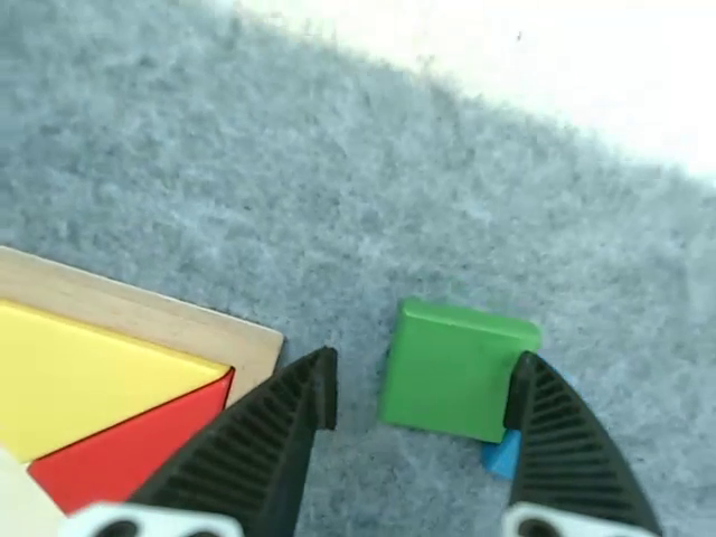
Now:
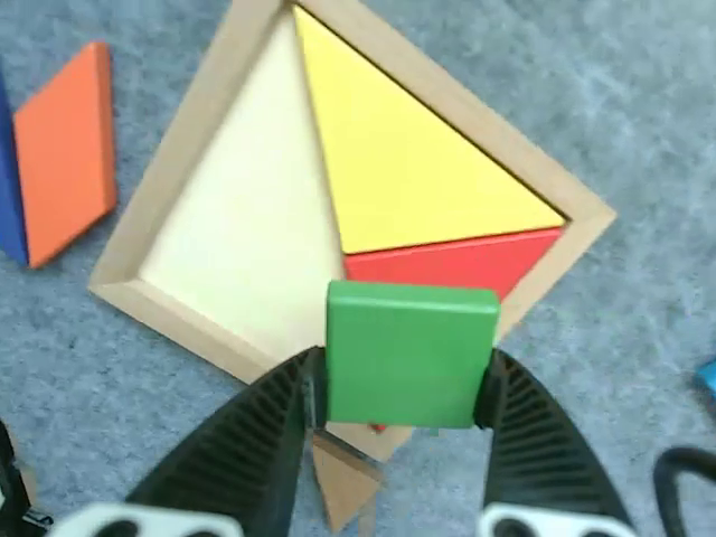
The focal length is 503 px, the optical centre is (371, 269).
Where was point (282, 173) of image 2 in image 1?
out of view
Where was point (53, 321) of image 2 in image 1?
out of view
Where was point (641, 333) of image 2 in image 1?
[401, 448]
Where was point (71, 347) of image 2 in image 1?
out of view
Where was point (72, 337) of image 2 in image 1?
out of view
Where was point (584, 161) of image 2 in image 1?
[238, 297]
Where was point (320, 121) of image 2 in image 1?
out of view
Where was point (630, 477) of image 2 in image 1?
out of view
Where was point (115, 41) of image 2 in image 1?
out of view
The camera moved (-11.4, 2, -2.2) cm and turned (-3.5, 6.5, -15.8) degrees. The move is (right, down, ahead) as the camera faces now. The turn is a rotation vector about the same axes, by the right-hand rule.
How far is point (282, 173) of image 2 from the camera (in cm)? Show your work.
Match in image 1: out of view, so can't triangulate
Depth ≈ 15.3 cm
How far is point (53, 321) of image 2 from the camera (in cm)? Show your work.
Match in image 1: out of view, so can't triangulate
Depth ≈ 17.7 cm
